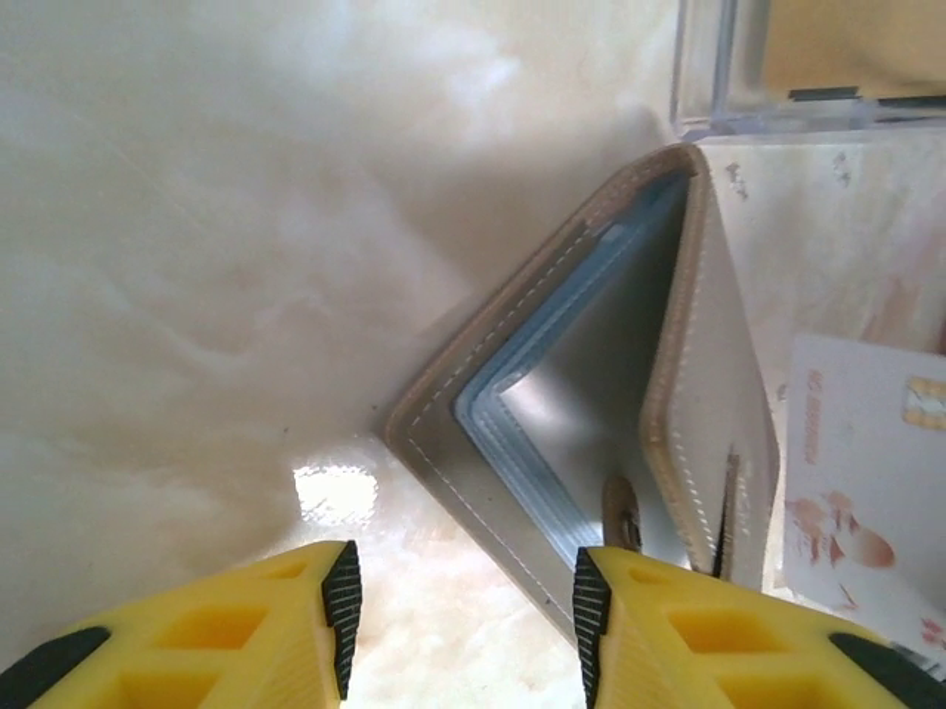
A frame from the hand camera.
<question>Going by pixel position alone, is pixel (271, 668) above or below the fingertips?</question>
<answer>below</answer>
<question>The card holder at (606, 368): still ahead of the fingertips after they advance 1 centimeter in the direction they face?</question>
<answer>yes</answer>
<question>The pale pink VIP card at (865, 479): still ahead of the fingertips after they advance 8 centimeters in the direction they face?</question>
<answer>no</answer>
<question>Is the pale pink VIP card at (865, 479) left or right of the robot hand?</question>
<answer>right</answer>
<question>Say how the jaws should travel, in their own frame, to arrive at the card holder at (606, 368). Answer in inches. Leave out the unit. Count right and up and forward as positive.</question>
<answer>(1, 1, 1)</answer>
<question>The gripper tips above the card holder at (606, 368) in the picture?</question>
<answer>no</answer>
